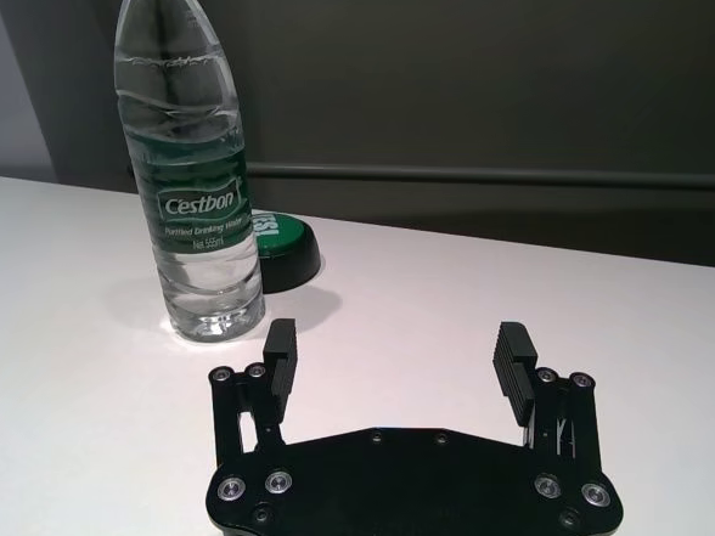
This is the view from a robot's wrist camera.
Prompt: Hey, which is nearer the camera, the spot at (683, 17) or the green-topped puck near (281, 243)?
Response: The green-topped puck near (281, 243).

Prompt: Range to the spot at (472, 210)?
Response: 91.6 centimetres.

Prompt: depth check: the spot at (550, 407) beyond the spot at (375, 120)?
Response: No.

